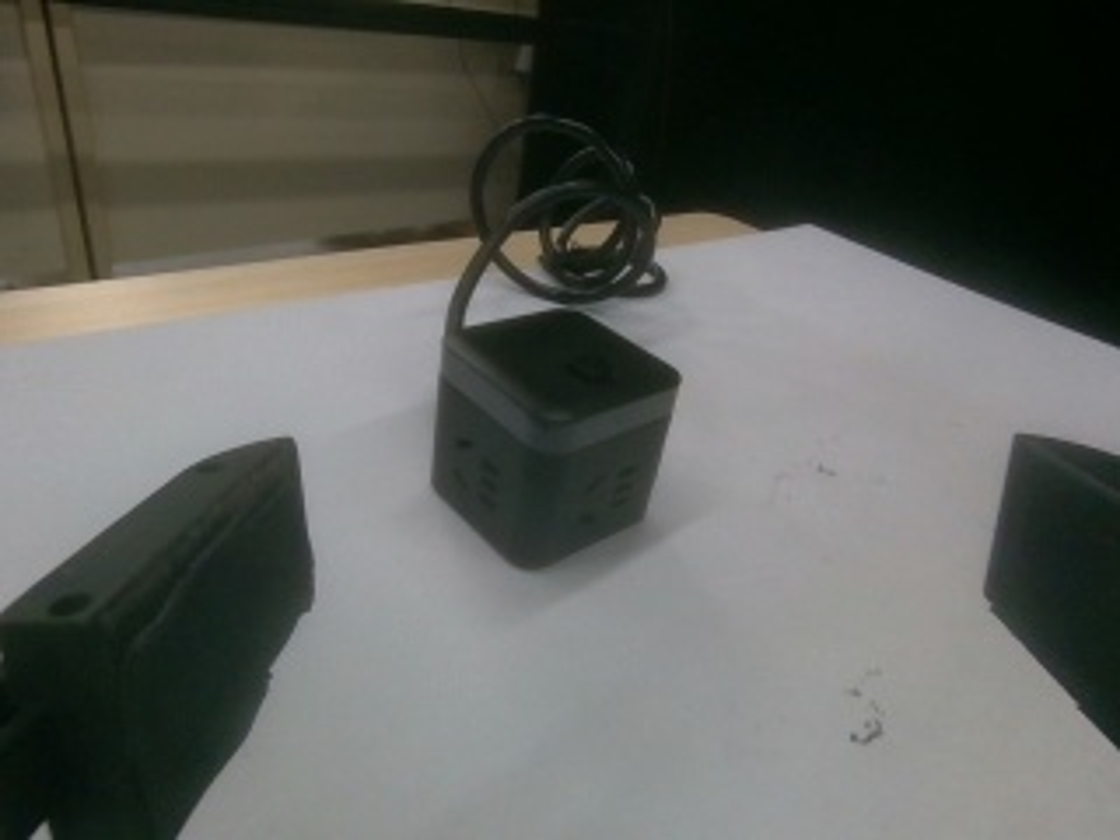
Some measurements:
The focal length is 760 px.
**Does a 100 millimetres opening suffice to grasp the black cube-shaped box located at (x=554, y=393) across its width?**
yes

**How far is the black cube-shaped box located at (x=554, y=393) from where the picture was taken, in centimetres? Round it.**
22 centimetres

